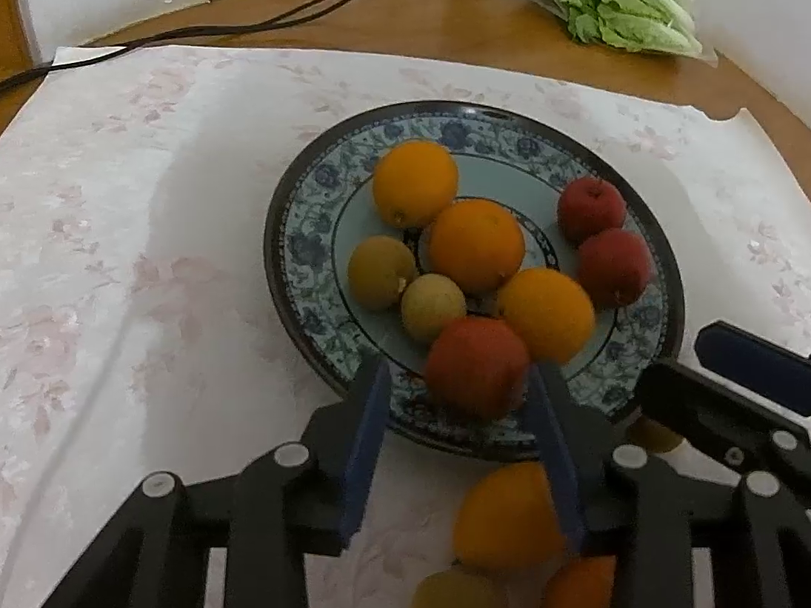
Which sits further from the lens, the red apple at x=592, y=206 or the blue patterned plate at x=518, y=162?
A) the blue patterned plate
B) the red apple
A) the blue patterned plate
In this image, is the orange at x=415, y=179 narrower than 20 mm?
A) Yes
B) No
B) No
